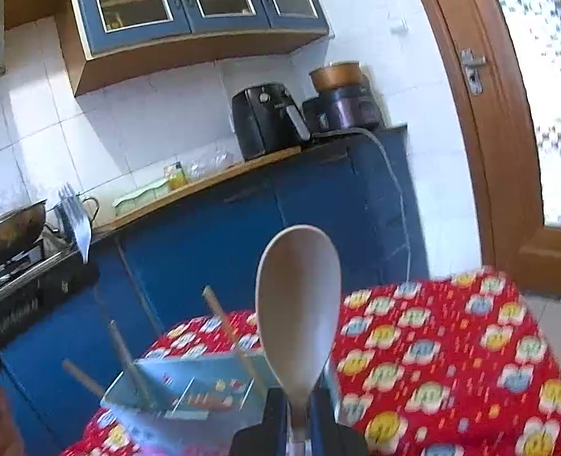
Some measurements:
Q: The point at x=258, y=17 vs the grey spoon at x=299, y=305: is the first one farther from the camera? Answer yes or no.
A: Yes.
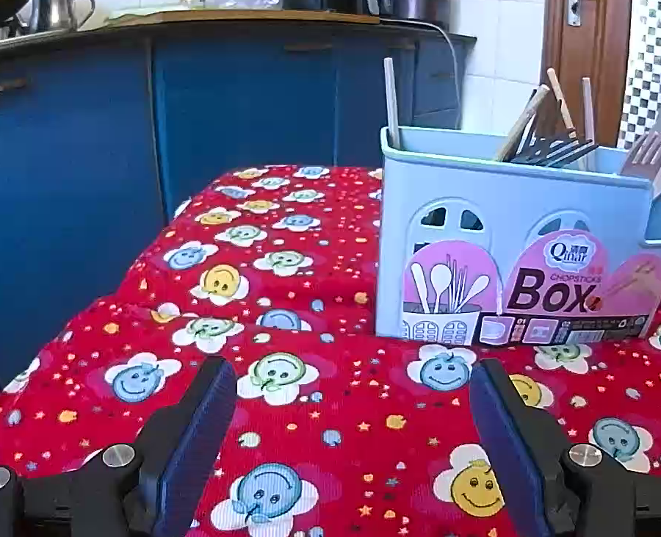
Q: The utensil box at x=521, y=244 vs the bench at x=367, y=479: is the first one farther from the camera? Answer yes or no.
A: Yes.
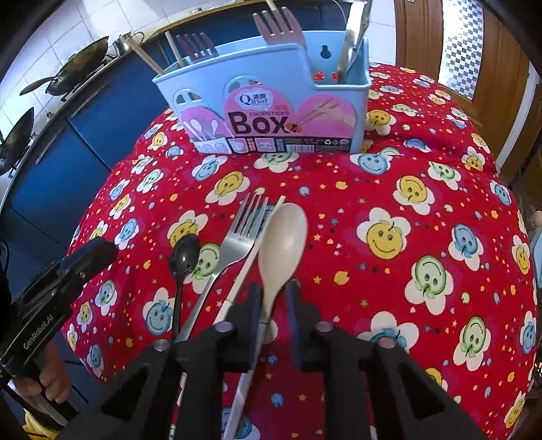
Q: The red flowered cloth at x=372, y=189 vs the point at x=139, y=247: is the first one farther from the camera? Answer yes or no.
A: No.
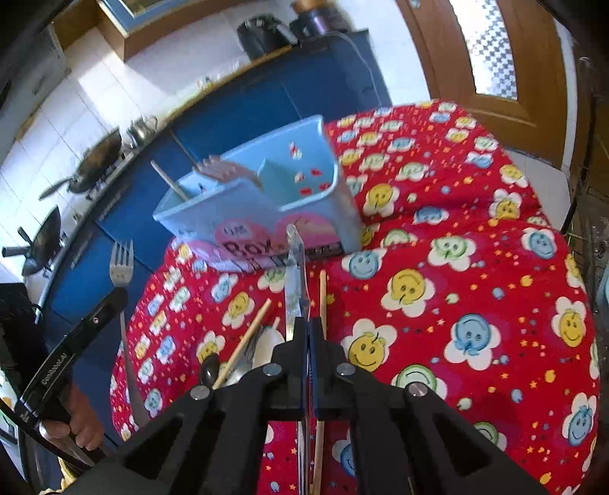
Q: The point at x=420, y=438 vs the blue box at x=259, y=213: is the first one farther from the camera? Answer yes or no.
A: No.
